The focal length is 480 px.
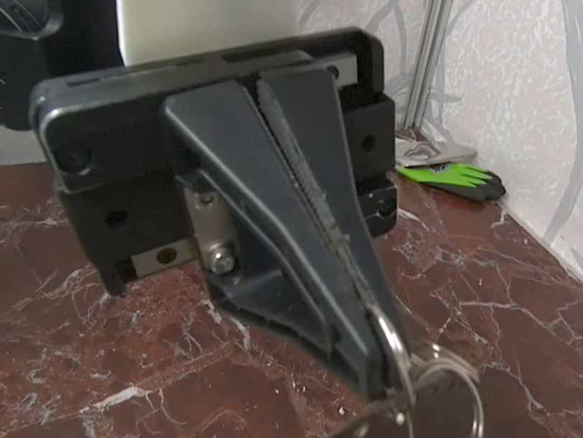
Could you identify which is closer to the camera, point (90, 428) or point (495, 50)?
point (90, 428)

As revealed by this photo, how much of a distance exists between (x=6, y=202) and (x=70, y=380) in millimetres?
280

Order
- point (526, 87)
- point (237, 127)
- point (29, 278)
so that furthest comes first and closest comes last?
point (526, 87), point (29, 278), point (237, 127)

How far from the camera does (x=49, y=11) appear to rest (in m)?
0.209

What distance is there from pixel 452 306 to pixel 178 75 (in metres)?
0.525

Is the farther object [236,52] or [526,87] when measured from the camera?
[526,87]

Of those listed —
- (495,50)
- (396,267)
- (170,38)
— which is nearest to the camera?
(170,38)

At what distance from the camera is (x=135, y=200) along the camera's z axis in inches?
6.10

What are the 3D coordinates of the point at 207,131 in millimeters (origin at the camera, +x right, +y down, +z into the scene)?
(-18, -19, 120)

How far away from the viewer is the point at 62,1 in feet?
0.670

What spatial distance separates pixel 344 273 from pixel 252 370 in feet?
1.395

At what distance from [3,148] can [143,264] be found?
719 millimetres

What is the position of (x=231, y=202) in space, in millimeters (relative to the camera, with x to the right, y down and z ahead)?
(-12, -4, 117)

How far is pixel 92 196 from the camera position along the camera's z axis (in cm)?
15.0

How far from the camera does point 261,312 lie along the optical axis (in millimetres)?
135

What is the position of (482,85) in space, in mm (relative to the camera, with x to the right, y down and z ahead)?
(347, -227, 822)

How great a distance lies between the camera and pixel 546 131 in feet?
2.320

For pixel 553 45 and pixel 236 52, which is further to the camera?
pixel 553 45

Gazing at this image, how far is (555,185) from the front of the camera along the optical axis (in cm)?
70.4

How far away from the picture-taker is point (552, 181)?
0.709 metres

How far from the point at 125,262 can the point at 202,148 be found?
61 millimetres

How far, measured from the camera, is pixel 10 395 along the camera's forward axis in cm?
47.5

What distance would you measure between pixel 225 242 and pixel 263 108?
0.038 metres
